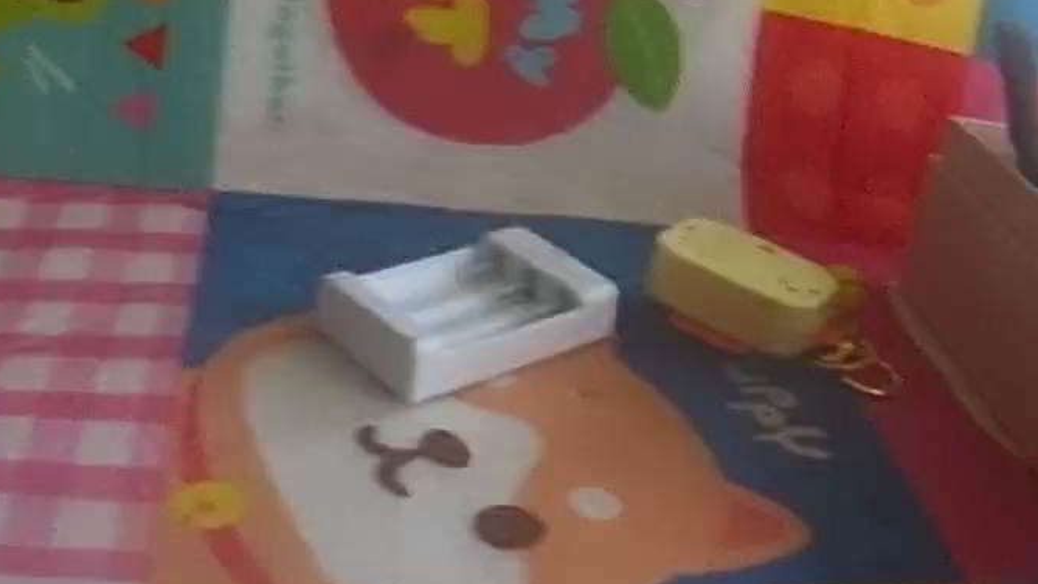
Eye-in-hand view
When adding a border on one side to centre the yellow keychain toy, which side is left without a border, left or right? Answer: left
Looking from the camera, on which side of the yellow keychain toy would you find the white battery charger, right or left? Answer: left
